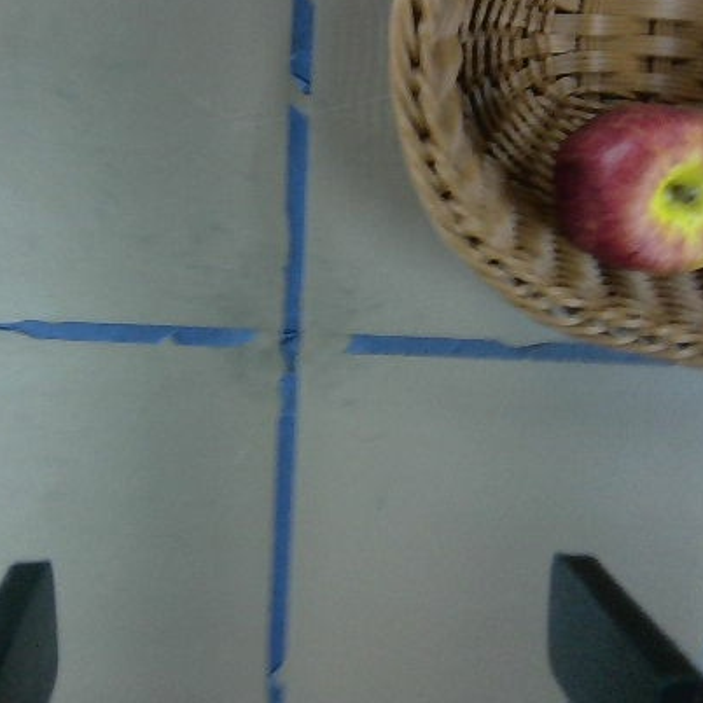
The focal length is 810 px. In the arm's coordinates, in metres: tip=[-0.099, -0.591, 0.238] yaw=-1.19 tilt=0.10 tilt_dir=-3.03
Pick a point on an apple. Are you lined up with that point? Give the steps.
Apple: pixel (651, 179)
Going straight down, the gripper lands at: (277, 311)
Gap right in the image ≈ 0.143 m
Gap up in the image ≈ 0.066 m
Image right, in the arm's axes = (cos(yaw), sin(yaw)) = (cos(-1.19), sin(-1.19)) = (0.372, -0.928)
Image up, in the arm's axes = (-sin(yaw), cos(yaw)) = (0.928, 0.372)
Move = gap right × image right + gap up × image up = 0.143 × (0.372, -0.928) + 0.066 × (0.928, 0.372) = (0.114, -0.108) m
New position = tip + move = (-0.099, -0.591) + (0.114, -0.108) = (0.015, -0.699) m
Length of the move = √(0.114² + (-0.108)²) = 0.157 m
Lined up (within 0.02 m)? 0.157 ≥ 0.02, so no
